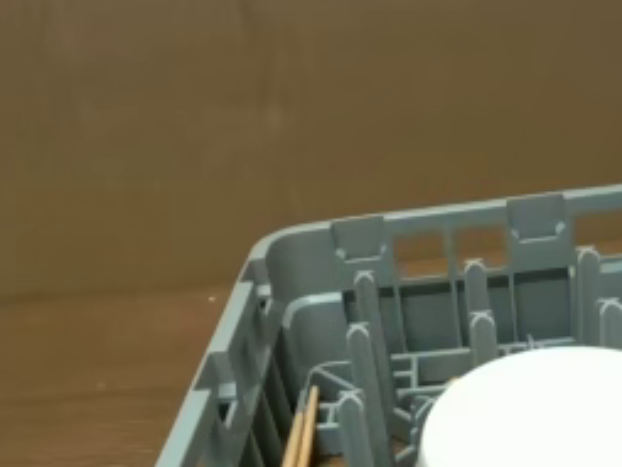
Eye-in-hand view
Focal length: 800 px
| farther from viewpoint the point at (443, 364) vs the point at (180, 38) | point at (180, 38) |
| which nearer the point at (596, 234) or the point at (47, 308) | point at (596, 234) |
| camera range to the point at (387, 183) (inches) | 24.0 |
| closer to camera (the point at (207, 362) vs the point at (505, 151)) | point at (207, 362) |
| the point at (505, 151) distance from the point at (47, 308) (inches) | 15.6 |
